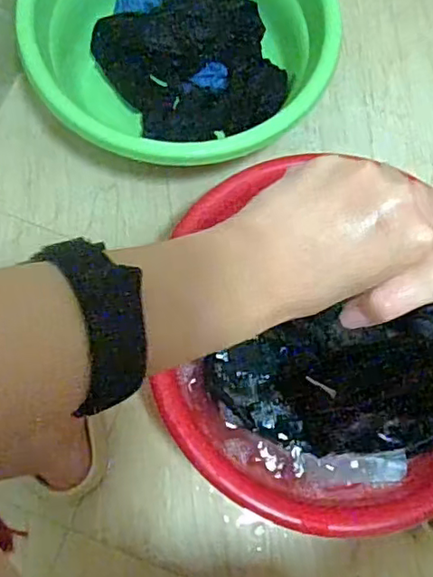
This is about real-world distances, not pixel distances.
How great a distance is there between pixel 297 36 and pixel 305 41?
13 millimetres

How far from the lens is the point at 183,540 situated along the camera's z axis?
65.3cm

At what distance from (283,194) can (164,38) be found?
1.817ft

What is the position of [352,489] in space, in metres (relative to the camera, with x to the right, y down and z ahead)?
(0.132, 0.194, 0.587)

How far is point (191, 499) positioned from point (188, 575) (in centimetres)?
7.5

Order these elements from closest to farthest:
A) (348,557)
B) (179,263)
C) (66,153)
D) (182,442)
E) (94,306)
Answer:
(94,306) → (179,263) → (182,442) → (348,557) → (66,153)

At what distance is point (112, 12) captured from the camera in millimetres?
744

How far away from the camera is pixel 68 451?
1.985 ft

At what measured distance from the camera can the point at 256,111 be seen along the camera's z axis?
2.389 feet

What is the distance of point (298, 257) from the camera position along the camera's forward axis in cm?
26.2

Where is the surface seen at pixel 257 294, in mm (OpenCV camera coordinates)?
(17, 2, 254)

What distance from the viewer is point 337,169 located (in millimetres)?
279

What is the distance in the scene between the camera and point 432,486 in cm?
58.0

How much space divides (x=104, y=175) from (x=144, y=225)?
8.0 centimetres

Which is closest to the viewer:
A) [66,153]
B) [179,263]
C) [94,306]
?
[94,306]

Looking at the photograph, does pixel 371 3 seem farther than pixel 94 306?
Yes

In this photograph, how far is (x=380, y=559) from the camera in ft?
2.14

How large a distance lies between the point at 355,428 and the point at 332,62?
39.3cm

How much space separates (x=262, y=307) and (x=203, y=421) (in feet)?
1.18

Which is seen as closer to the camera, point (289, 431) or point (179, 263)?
point (179, 263)

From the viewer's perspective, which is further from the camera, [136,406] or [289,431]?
[136,406]

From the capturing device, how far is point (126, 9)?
29.30 inches

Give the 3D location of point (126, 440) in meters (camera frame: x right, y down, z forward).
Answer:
(-0.101, 0.169, 0.667)
